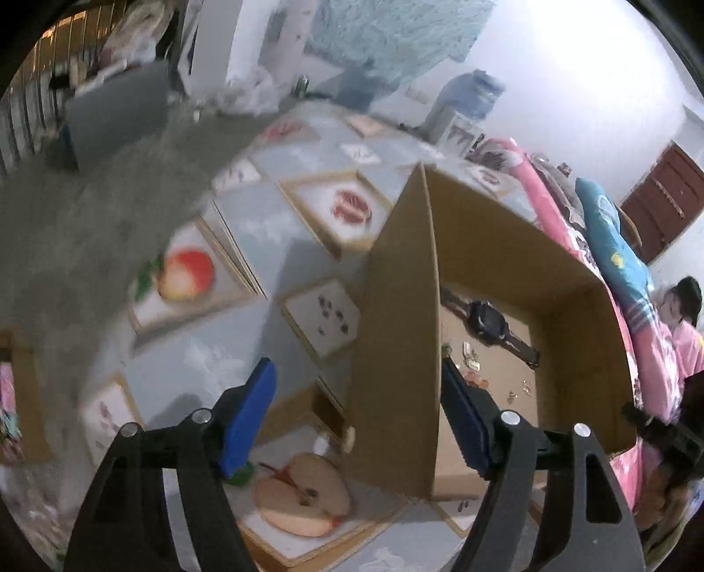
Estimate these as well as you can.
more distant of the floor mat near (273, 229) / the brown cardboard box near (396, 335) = The floor mat.
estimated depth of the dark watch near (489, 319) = 25.1 centimeters.
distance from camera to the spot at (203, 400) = 15.0 centimeters.
